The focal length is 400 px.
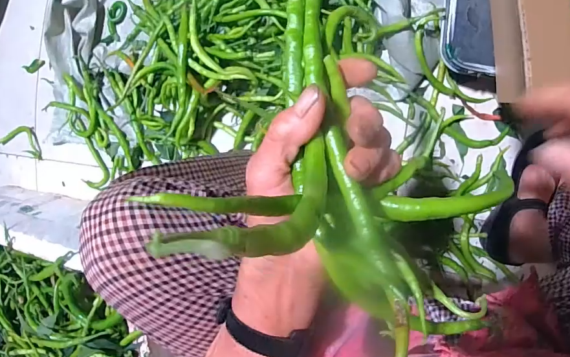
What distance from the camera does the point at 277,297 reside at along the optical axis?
0.268 m

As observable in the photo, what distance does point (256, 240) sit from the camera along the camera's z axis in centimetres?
14.9

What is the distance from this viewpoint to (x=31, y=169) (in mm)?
824

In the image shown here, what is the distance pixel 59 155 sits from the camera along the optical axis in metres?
0.781

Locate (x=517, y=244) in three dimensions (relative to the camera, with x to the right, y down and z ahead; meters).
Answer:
(0.349, 0.099, 0.522)

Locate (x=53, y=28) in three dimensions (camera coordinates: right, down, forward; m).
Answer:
(-0.477, -0.300, 0.659)

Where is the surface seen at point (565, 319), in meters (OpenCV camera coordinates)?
(0.277, 0.141, 0.307)

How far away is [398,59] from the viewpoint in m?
0.560

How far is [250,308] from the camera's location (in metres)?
0.275

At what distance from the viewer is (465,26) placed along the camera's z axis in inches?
19.19

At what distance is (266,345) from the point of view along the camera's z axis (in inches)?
11.07

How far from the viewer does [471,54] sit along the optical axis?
1.629 ft
